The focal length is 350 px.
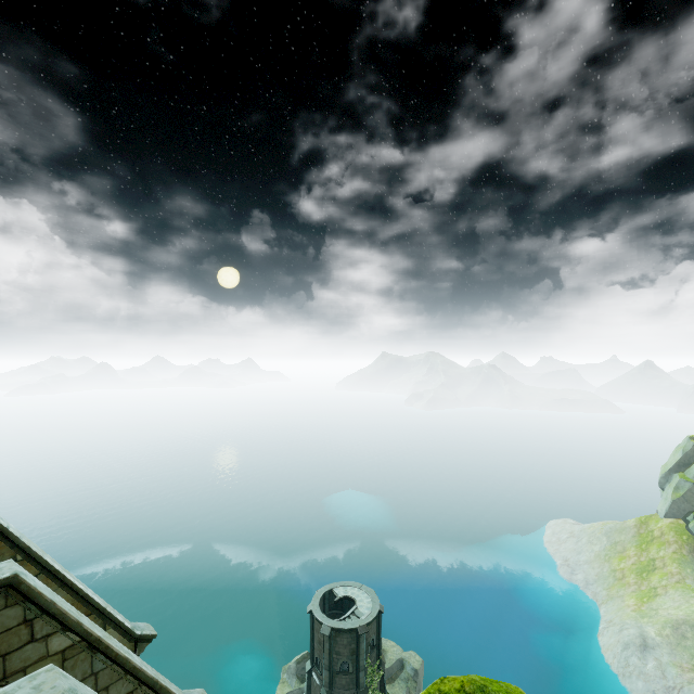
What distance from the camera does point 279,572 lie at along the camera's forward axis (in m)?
79.9

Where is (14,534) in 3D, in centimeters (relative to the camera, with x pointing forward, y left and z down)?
(1044, 1000, 563)

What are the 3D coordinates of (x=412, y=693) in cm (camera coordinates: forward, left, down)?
(3697, -699, 3691)

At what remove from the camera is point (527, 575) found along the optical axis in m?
68.1

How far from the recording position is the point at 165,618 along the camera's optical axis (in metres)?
66.7

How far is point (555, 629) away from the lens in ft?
184

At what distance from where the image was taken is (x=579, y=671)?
4722 centimetres

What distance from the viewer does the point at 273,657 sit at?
5100cm

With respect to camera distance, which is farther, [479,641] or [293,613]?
[293,613]

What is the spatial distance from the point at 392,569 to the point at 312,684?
167ft

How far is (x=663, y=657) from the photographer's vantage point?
4184 centimetres

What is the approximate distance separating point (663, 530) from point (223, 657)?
72874 millimetres

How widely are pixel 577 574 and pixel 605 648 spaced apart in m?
17.8

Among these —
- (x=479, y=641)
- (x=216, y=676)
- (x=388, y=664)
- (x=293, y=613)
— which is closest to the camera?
(x=388, y=664)

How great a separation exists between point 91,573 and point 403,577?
69809 mm

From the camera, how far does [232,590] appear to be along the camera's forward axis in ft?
238

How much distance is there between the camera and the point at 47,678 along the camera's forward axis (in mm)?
4867

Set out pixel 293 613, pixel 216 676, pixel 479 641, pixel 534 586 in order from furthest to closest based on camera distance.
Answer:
pixel 293 613 > pixel 534 586 > pixel 479 641 > pixel 216 676

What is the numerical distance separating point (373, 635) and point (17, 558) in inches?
1329

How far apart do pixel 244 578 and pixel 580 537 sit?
234 ft

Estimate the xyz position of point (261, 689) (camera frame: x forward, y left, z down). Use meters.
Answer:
(45.16, 11.08, 44.52)

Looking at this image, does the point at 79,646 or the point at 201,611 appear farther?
the point at 201,611

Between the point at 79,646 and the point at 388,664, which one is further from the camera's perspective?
the point at 388,664
